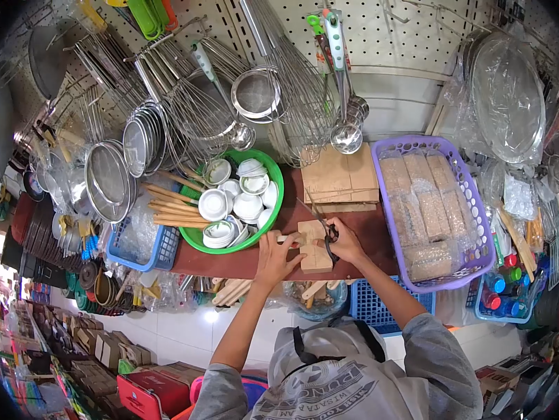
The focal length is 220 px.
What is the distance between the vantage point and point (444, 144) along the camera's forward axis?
53.9 cm

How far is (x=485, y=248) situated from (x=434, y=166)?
33.6 centimetres

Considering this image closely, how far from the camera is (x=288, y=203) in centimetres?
71.9

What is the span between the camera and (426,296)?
31.63 inches

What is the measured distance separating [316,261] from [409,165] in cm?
40.8

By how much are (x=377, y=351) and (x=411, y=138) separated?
0.629m

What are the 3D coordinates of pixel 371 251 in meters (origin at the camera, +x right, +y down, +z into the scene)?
(0.274, 0.123, 0.596)

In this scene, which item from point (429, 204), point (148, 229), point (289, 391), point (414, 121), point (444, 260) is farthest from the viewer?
point (148, 229)

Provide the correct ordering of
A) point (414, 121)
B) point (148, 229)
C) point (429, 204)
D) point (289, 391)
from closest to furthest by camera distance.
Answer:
1. point (289, 391)
2. point (429, 204)
3. point (414, 121)
4. point (148, 229)

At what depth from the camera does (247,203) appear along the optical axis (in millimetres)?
608

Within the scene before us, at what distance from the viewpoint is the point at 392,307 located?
15.42 inches

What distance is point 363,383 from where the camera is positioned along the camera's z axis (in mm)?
210

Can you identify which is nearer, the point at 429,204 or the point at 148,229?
the point at 429,204

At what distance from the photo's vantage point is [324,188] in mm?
563

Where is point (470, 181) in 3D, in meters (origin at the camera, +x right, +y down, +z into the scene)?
(0.573, -0.087, 0.448)

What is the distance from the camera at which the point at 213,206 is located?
57.5cm

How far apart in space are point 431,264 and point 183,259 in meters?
0.780

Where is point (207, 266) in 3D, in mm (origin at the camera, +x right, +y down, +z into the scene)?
(-240, 186, 674)

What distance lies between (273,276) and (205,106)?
1.347 feet

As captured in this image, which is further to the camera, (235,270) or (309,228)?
(235,270)

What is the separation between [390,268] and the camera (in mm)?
558

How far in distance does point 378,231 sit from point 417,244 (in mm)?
172
